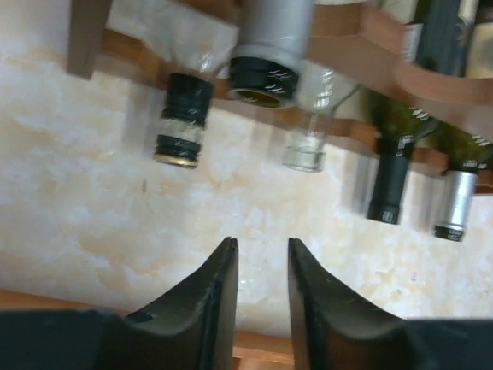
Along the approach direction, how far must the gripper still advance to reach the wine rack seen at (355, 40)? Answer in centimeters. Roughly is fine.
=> Around 7 centimeters
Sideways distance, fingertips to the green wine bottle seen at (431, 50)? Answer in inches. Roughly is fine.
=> 5 inches right
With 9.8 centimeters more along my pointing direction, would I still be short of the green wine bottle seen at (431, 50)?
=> Yes
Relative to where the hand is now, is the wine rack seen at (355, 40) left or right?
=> Right
